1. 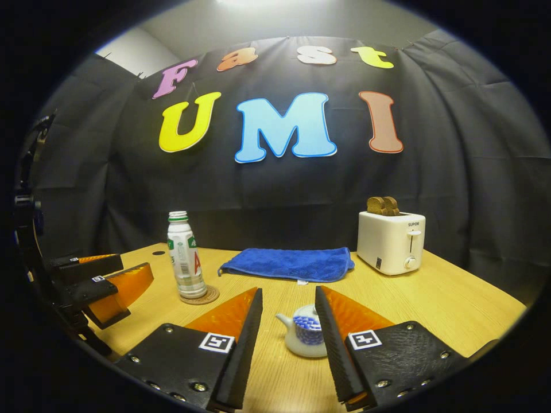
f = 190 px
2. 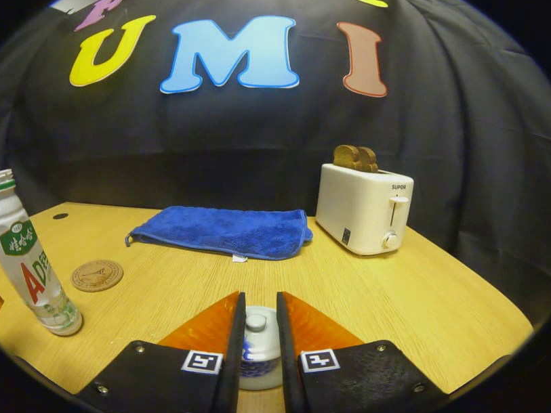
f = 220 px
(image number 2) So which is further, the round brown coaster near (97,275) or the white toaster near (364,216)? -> the white toaster
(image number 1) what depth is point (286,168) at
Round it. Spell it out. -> sixty-four centimetres
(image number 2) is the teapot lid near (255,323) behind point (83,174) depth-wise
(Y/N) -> N
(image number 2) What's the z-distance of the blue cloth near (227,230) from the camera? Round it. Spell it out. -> forty-two centimetres
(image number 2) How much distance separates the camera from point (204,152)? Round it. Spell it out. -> fifty-three centimetres
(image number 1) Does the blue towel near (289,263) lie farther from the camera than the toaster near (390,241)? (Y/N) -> Y
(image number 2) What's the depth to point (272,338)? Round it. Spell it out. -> eleven centimetres
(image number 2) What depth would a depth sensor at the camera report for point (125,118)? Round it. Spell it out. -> forty-six centimetres
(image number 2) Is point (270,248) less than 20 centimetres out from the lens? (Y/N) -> N
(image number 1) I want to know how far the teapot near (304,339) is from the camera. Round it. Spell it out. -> fifteen centimetres
